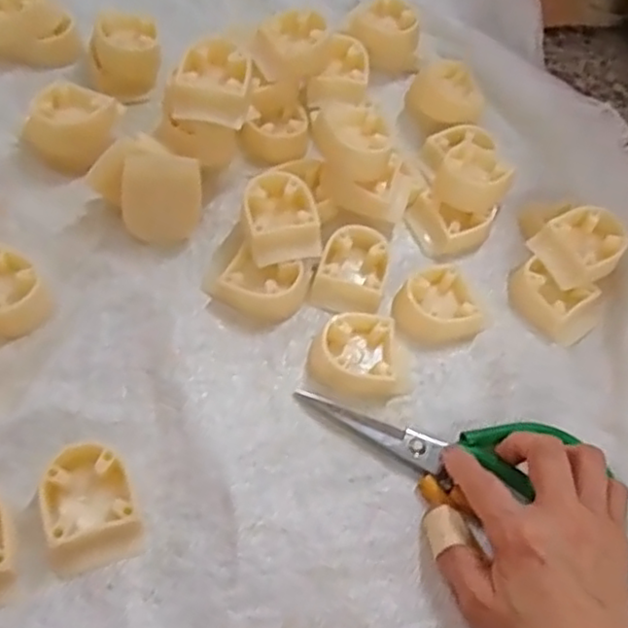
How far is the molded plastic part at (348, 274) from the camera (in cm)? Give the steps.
Opposite edges: (363, 225), (341, 312)
True size ≈ 5.9 cm
Size in pixels = √((363 − 341)² + (312 − 225)²) = 90 px
Focal length ≈ 660 px
Depth = focal length × true size ÷ size in pixels = 660 × 5.9 ÷ 90 = 43.3 cm
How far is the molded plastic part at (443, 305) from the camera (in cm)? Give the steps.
Opposite edges: (391, 312), (484, 312)
True size ≈ 6.1 cm
Size in pixels = 484 − 391 = 93 px
Depth = focal length × true size ÷ size in pixels = 660 × 6.1 ÷ 93 = 43.3 cm
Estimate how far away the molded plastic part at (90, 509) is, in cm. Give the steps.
Opposite edges: (71, 444), (104, 564)
True size ≈ 6.4 cm
Size in pixels = √((104 − 71)² + (564 − 444)²) = 124 px
Depth = focal length × true size ÷ size in pixels = 660 × 6.4 ÷ 124 = 34.1 cm
